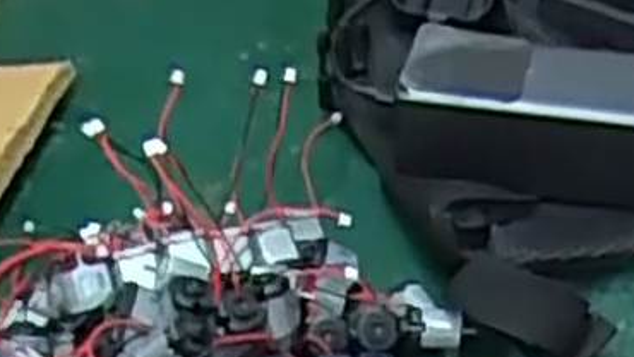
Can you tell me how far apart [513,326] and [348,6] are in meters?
0.257

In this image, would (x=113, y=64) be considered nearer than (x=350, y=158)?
No

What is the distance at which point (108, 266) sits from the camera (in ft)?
1.573

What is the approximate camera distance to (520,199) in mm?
543

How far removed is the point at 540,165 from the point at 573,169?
0.014 metres

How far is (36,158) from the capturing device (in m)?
0.622

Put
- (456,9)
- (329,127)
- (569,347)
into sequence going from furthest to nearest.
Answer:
1. (456,9)
2. (329,127)
3. (569,347)

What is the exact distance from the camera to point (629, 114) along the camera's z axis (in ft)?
1.707

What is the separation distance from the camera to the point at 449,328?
46.7 cm

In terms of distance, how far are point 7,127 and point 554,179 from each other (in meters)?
0.258

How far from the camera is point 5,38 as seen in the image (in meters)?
0.754

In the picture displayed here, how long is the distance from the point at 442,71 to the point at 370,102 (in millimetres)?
55

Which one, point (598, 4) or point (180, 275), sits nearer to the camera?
point (180, 275)

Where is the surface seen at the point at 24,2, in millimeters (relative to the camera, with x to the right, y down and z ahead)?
(-179, -108, 782)

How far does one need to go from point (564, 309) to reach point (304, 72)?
258 millimetres

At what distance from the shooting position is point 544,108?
527 mm

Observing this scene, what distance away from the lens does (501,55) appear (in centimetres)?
56.0

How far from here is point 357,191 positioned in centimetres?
59.3

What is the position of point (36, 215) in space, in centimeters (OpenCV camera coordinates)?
(-12.7, 1.7, 57.3)

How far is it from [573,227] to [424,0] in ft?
0.551

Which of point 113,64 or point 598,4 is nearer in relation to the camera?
point 598,4

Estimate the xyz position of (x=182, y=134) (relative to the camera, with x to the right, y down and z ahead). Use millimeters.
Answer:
(-66, -21, 617)

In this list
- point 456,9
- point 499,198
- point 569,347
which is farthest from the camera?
point 456,9
